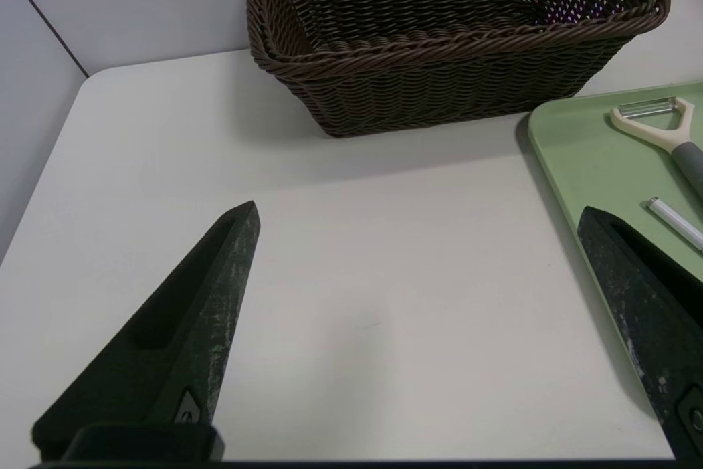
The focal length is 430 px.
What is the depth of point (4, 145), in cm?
35.8
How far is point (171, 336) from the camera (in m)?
0.075
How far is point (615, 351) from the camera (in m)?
0.259
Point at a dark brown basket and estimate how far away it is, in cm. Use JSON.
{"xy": [452, 68], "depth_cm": 30.6}
